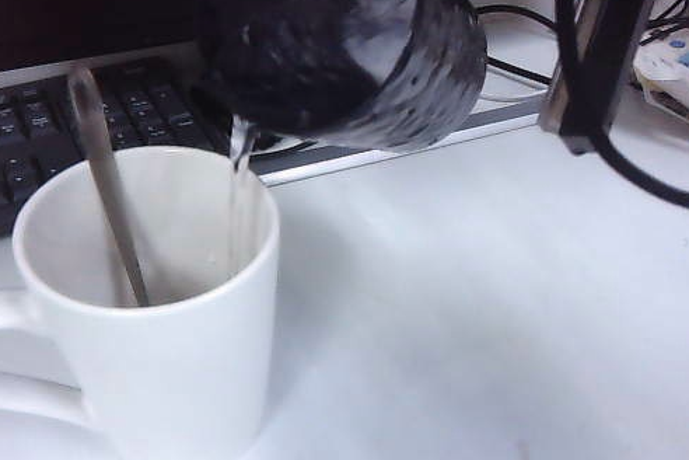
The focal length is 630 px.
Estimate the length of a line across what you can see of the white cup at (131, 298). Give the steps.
Real size: about 12.1 cm
Endpoints: (79, 423), (195, 150)
Size in pixels = sqrt((195 - 79)^2 + (423 - 150)^2) = 297 px
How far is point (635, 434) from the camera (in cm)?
30.7
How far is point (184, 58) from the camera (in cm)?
48.5
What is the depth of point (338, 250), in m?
0.383
